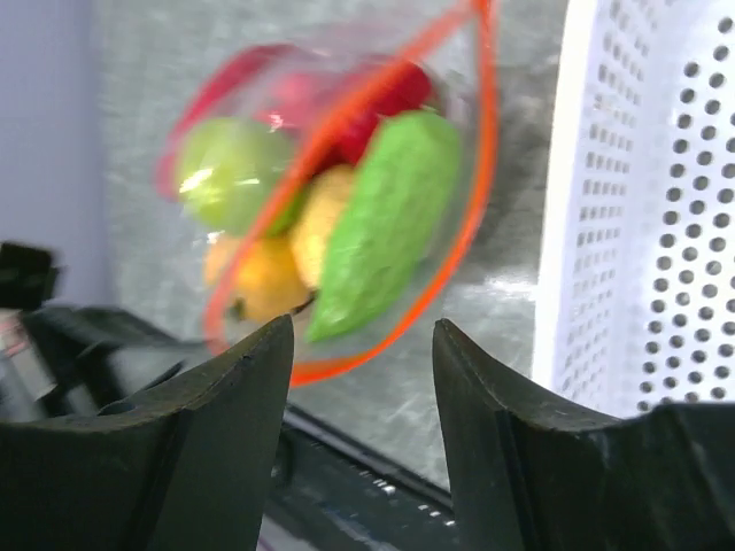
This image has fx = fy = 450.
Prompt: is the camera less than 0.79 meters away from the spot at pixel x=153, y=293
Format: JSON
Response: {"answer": true}

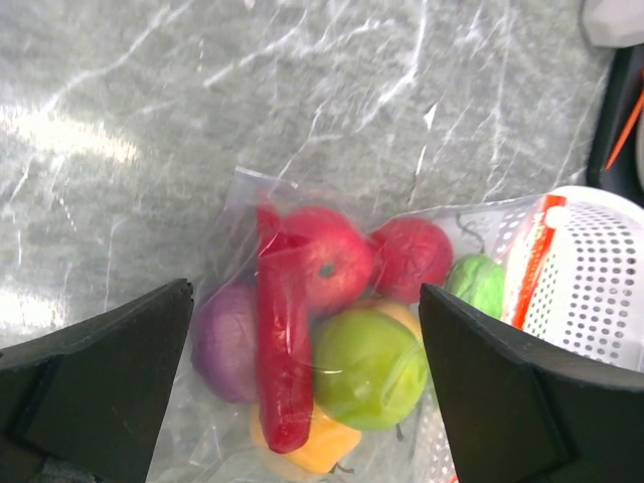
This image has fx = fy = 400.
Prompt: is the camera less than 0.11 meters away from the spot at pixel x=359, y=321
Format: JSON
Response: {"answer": false}

